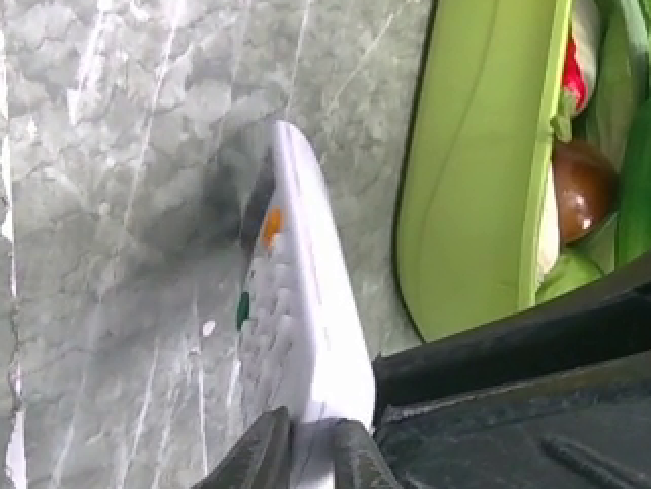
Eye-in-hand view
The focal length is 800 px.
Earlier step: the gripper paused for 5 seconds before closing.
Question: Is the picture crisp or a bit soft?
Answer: A bit soft

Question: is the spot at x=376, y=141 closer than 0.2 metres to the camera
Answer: No.

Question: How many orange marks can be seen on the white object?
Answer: One

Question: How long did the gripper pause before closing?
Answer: It paused for 5 seconds.

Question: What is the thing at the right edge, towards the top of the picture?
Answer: A green container holding vegetable-like items

